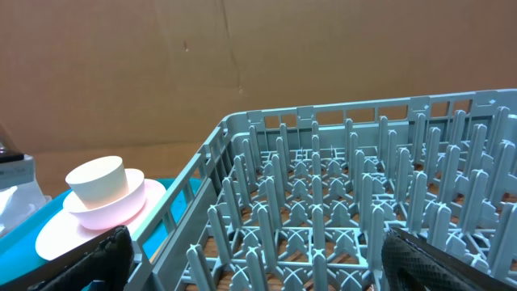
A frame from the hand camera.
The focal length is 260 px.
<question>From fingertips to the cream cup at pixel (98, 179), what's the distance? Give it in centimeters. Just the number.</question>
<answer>34.3</answer>
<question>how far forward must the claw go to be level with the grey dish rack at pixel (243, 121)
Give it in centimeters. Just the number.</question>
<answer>39.0</answer>
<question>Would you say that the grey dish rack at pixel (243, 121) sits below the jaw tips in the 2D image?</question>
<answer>Nope.</answer>
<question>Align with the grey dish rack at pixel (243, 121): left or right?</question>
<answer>left</answer>
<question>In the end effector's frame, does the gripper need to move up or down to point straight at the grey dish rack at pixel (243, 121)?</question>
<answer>down</answer>
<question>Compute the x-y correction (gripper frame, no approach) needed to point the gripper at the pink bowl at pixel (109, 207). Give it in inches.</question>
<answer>8.2 left / 6.4 down</answer>
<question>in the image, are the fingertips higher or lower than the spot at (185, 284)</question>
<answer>Higher.</answer>
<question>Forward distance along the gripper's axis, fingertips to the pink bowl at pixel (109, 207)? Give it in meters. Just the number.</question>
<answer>0.224</answer>
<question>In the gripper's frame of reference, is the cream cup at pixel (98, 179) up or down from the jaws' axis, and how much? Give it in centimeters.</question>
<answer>12.2 down</answer>
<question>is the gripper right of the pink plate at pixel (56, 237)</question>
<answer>Yep.</answer>
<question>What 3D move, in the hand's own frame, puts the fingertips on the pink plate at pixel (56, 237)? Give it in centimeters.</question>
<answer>28.9 left / 20.6 down / 21.1 forward</answer>
